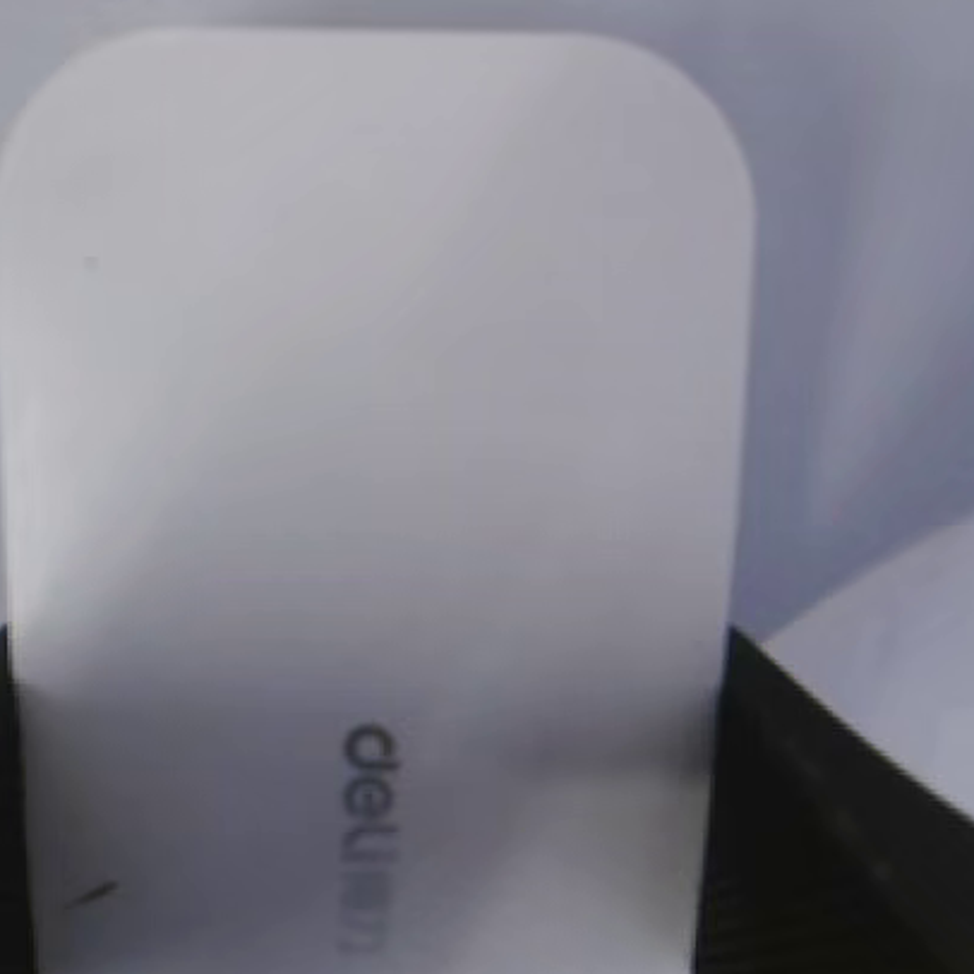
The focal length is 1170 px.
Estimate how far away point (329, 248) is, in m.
0.095
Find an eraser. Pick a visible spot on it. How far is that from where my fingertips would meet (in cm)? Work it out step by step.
Where the fingertips would meet: pixel (365, 689), depth ~ 12.1 cm
Eraser: pixel (375, 461), depth ~ 9.7 cm
Ahead = object depth - fingertip depth = 9.7 - 12.1 = -2.4 cm
Right of the fingertips ~ 0.1 cm
Down from the fingertips ~ -2.4 cm
Total distance = sqrt(ahead**2 + right**2 + down**2) = sqrt((-2.4)**2 + 0.1**2 + (-2.4)**2) = 3.4 cm
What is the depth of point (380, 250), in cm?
9.5
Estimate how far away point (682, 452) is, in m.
0.098
